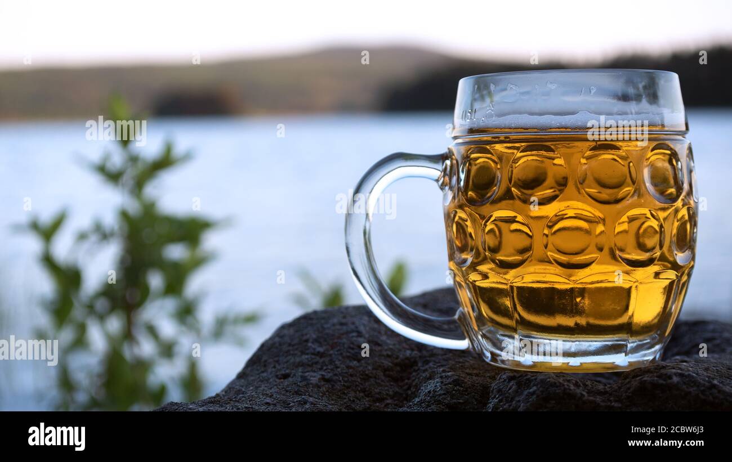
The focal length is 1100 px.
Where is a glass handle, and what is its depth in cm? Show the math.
Pixel: (367, 263)
Opposite edges: (378, 163), (411, 339)
Size in the image = sqrt((411 - 378)**2 + (339 - 163)**2) = 179 px
Actual size ~ 7.6 cm
Depth = focal length * actual size / size in the image = 1100 * 7.6 / 179 = 46.7 cm
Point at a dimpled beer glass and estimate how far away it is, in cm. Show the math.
Pixel: (553, 219)
Opposite edges: (413, 339), (682, 104)
Size in the image = sqrt((682 - 413)**2 + (339 - 104)**2) = 357 px
Actual size ~ 14.2 cm
Depth = focal length * actual size / size in the image = 1100 * 14.2 / 357 = 43.8 cm
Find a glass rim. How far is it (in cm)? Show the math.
Pixel: (568, 101)
Opposite edges: (456, 103), (682, 99)
Size in the image = sqrt((682 - 456)**2 + (103 - 99)**2) = 226 px
Actual size ~ 9.1 cm
Depth = focal length * actual size / size in the image = 1100 * 9.1 / 226 = 44.3 cm
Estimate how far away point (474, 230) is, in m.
0.45
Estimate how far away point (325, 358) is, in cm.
47.4
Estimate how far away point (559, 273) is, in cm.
43.0
